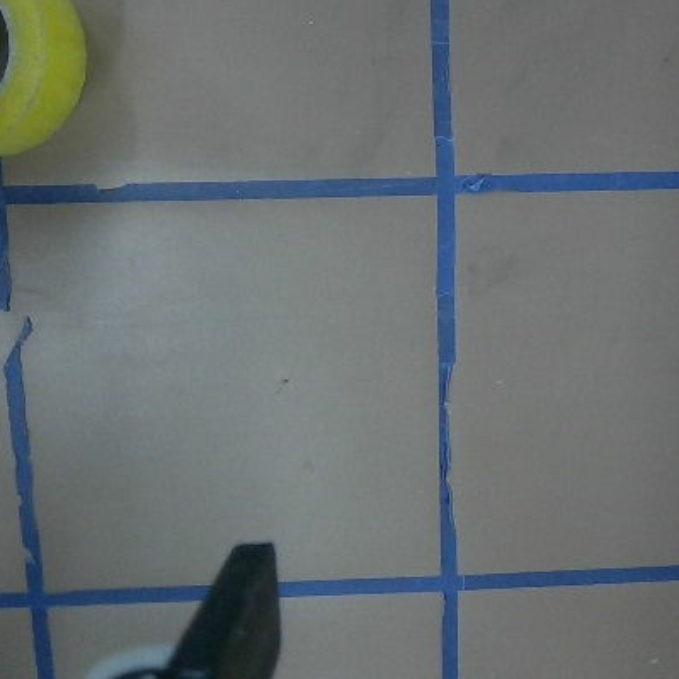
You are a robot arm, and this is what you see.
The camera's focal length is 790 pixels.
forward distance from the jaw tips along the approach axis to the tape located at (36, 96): 23.0 centimetres
